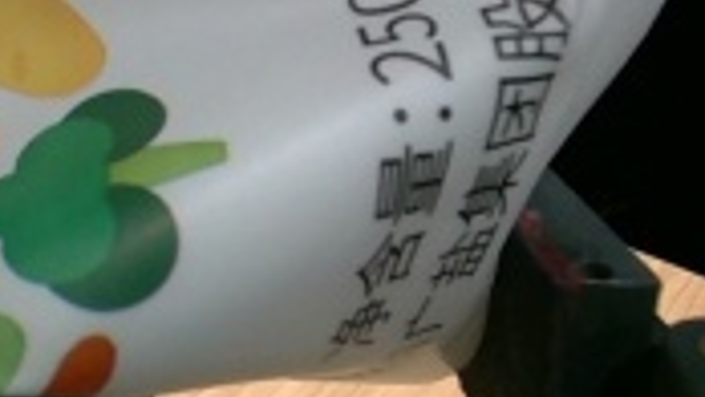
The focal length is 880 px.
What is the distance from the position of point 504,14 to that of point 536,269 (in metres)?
0.03

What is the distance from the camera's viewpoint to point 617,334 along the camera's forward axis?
7.9 cm

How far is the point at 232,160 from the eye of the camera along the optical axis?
0.06 metres

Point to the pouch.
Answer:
(26,54)

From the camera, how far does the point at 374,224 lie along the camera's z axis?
0.07 m

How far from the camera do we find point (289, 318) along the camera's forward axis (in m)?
0.07

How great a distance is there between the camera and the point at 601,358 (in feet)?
0.26

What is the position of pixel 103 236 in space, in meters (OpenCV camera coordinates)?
(-0.018, 0.003, 0.061)

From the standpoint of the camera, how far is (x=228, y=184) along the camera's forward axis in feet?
0.20

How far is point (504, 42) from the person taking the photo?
65 mm

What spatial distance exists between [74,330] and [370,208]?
2.3 centimetres

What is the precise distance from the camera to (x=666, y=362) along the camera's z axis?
0.08m

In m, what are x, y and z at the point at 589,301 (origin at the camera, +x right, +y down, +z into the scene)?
(0.019, 0.008, 0.077)
